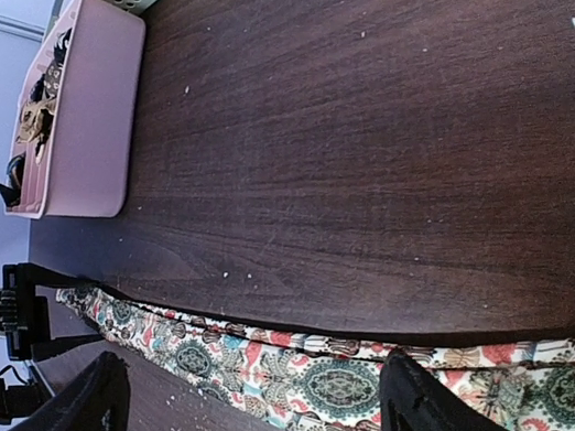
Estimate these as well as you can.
> what move, relative to the hand itself, reaches the fabric at <310, 385>
2.9 cm to the right, 7.1 cm down and 4.4 cm forward
